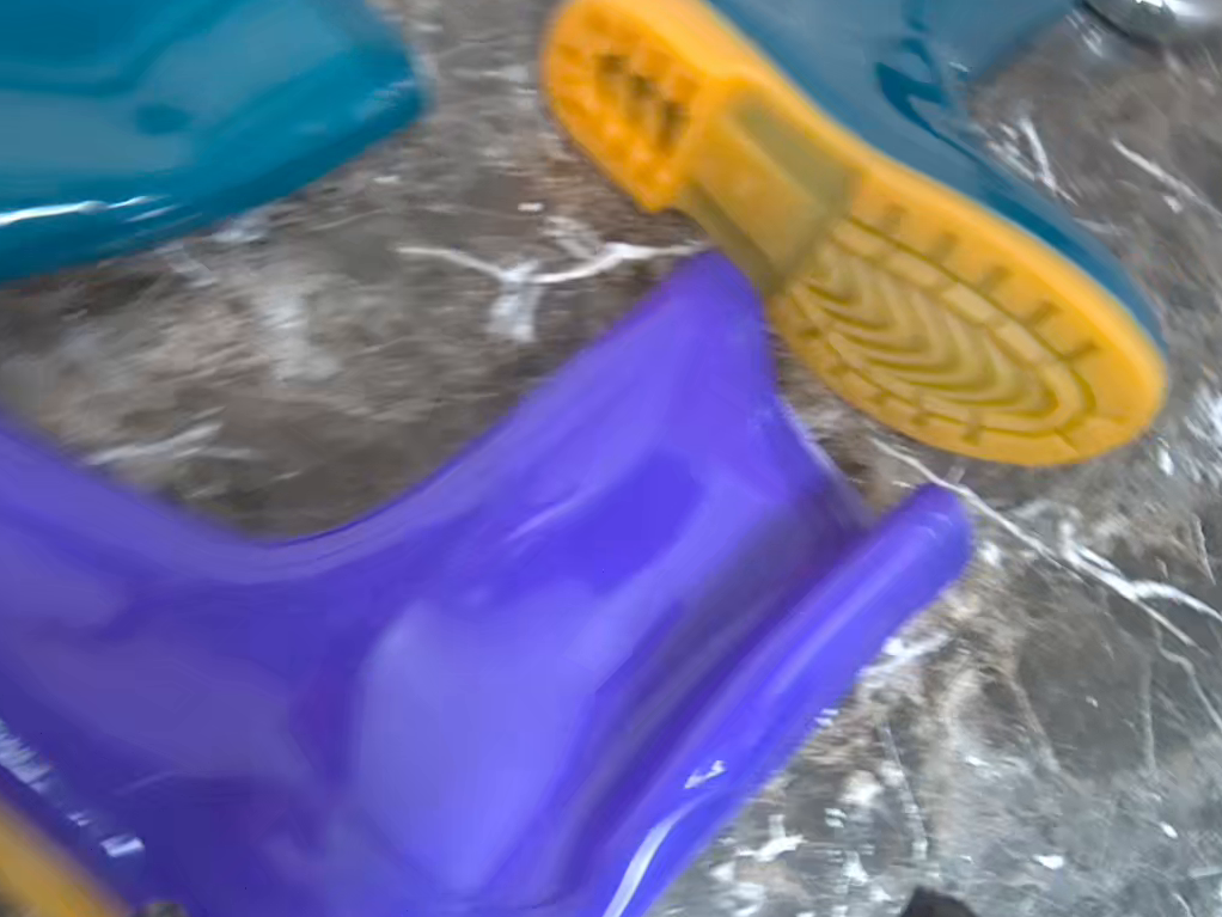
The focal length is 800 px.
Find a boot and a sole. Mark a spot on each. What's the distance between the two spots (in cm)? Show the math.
Boot: pixel (759, 66), depth ≈ 27.4 cm
Sole: pixel (958, 330), depth ≈ 26.6 cm
Offset in the image plane ≈ 10.7 cm
Depth offset = 27.4 - 26.6 = 0.8 cm
Distance = sqrt(offset in the image plane^2 + depth offset^2) = sqrt(10.7^2 + 0.8^2) = 10.7 cm
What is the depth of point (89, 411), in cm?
24.7
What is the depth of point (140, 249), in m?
0.26
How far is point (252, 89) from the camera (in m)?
0.27
